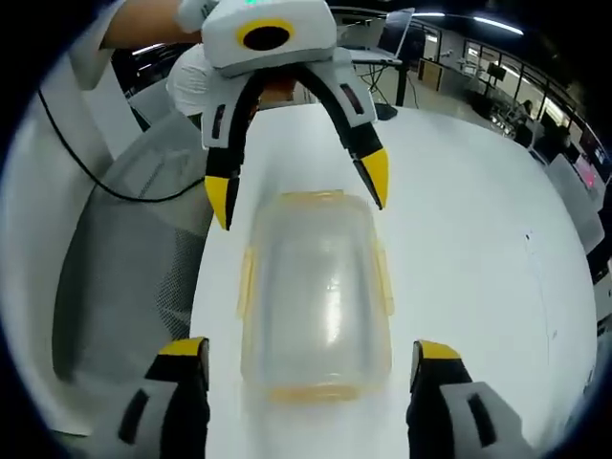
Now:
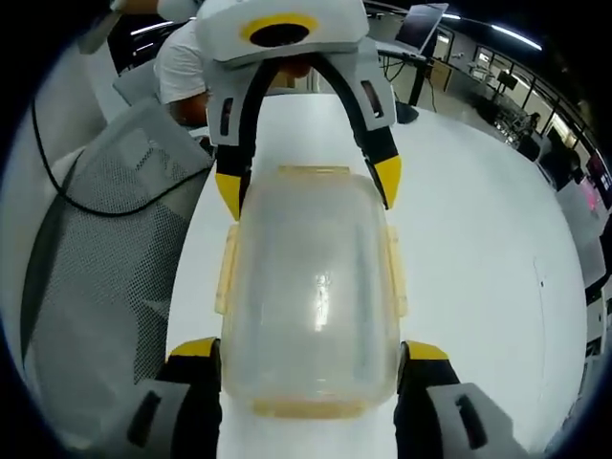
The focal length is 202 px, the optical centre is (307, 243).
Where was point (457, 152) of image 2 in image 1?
[434, 138]
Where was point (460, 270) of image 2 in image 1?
[437, 220]
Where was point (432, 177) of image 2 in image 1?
[409, 157]
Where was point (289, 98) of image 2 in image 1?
[290, 109]
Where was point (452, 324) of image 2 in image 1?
[435, 260]
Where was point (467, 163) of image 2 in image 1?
[443, 146]
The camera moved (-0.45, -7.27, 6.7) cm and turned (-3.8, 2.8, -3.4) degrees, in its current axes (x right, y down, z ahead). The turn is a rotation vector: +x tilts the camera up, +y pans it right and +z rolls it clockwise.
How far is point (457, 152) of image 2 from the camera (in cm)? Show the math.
Same point in image 1: (434, 138)
Lens distortion: too large to triangulate
Depth ≈ 30.2 cm
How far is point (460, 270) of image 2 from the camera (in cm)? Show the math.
Same point in image 1: (437, 220)
Lens distortion: too large to triangulate
Depth ≈ 19.3 cm
